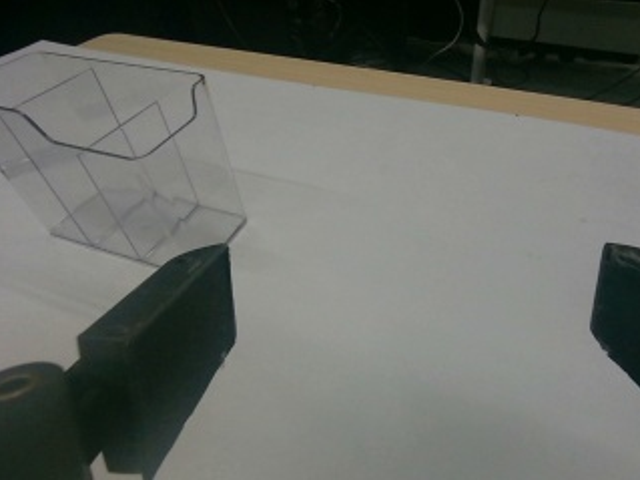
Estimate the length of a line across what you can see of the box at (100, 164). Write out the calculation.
Actual size ≈ 12.3 cm
Endpoints: (64, 56), (132, 255)
Size in the image = √((132 − 64)² + (255 − 56)²) = 210 px
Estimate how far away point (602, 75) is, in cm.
170.7
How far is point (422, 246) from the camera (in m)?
0.27
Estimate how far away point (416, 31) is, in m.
1.73
